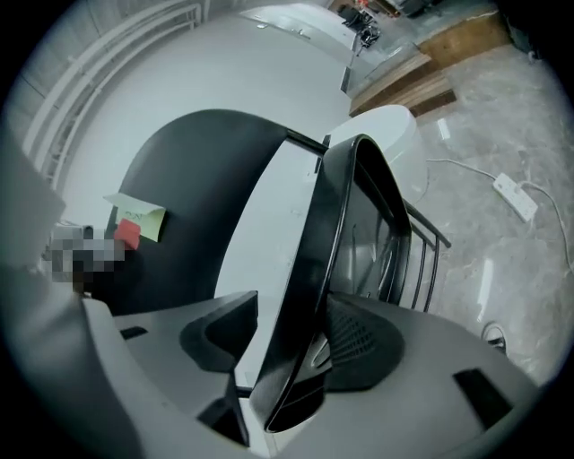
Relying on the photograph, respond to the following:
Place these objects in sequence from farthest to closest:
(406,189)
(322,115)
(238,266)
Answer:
(322,115) → (238,266) → (406,189)

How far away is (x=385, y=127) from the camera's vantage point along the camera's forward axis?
0.41 meters

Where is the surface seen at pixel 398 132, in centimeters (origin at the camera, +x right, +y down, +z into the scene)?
(40.3, -33.9, 34.9)

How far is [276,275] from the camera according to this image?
96.6 cm

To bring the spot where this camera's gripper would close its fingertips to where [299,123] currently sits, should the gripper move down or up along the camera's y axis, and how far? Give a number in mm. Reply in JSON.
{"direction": "up", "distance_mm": 954}

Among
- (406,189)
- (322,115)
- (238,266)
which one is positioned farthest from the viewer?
(322,115)

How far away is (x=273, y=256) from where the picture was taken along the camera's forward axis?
3.134ft

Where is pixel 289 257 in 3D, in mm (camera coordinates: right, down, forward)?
(13, 241, 997)

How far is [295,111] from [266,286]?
1499mm

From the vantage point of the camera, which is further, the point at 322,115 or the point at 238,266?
the point at 322,115

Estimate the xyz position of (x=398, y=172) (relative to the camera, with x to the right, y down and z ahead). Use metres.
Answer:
(0.466, -0.223, 0.453)

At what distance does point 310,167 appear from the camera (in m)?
0.81

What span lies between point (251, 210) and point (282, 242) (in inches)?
12.67

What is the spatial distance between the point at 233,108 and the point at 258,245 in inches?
42.99

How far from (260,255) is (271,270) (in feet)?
0.45

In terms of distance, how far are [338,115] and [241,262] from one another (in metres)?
1.73

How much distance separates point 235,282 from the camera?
0.86 metres

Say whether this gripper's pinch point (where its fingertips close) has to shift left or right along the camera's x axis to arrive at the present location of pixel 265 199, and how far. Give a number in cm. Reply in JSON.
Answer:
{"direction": "left", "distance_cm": 15.0}

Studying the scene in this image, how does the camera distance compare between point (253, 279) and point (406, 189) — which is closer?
point (406, 189)

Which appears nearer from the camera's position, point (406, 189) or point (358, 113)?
point (406, 189)

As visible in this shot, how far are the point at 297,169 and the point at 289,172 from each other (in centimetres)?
7.5

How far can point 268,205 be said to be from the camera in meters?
0.94

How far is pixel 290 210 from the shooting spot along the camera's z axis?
99.7cm

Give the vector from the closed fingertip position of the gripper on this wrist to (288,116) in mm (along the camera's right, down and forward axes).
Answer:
(15, -993, 880)

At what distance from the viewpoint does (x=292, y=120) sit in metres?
1.00

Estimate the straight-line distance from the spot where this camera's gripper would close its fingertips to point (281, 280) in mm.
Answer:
942

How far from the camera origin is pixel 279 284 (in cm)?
97.3
